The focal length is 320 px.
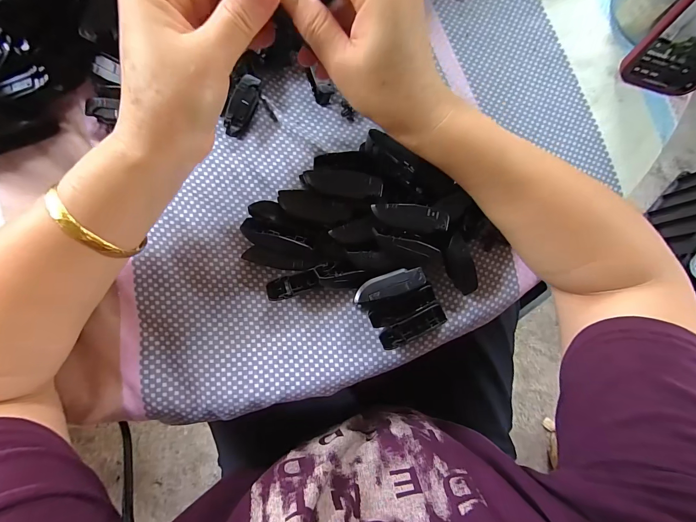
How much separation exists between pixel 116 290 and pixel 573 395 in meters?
0.336

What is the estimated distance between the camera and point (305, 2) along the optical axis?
0.180m

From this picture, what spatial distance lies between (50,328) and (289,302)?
0.145 meters

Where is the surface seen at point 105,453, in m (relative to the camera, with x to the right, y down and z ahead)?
(-0.705, 0.560, 0.945)

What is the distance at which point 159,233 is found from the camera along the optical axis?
0.251 metres

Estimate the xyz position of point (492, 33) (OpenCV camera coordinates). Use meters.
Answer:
(0.138, -0.217, 0.310)

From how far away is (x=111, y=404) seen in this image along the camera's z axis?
9.38 inches

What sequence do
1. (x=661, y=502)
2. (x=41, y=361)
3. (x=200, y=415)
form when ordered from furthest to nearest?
(x=200, y=415) > (x=41, y=361) > (x=661, y=502)

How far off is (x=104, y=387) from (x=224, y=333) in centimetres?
9.2

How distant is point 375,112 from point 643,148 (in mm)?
284

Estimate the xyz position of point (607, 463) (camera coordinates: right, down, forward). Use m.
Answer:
(0.146, 0.114, 0.182)

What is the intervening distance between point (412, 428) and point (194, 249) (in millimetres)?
248

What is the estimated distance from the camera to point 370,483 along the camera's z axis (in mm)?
250

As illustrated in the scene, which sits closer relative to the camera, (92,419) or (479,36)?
(92,419)

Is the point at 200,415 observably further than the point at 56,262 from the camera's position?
Yes

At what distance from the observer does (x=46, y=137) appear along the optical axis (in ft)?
0.836

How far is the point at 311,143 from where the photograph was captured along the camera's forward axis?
0.274 metres

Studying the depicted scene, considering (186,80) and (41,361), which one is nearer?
(186,80)

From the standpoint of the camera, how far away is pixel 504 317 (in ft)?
1.435

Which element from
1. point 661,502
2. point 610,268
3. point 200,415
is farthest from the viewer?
point 200,415

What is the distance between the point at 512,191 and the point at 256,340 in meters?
0.215

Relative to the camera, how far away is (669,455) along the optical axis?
16.5cm

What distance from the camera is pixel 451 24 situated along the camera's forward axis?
12.07 inches
